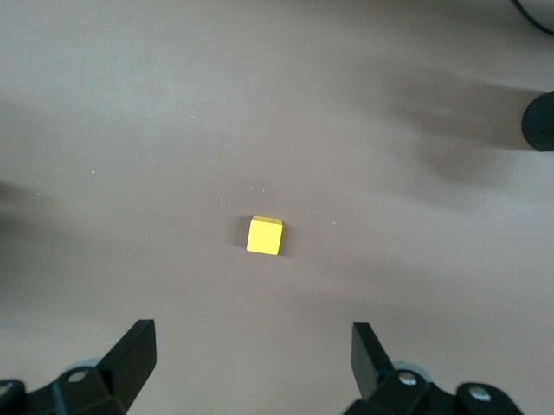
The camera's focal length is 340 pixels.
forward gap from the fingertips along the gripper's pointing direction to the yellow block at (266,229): 35.8 cm
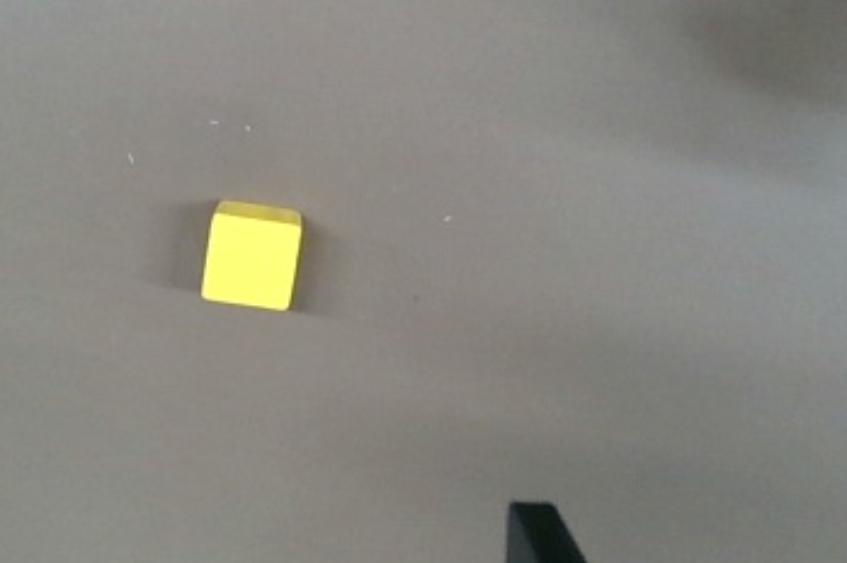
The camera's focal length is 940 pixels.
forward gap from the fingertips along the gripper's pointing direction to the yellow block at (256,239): 35.6 cm
